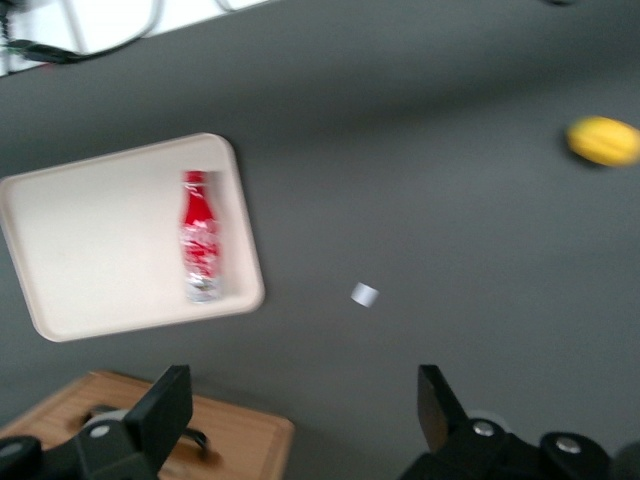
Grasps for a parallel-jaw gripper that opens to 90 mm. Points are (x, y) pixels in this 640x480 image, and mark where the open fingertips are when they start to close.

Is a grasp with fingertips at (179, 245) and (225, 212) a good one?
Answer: Yes

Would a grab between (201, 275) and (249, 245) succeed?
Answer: No

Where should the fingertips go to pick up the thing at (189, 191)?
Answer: [[176, 233], [225, 233]]

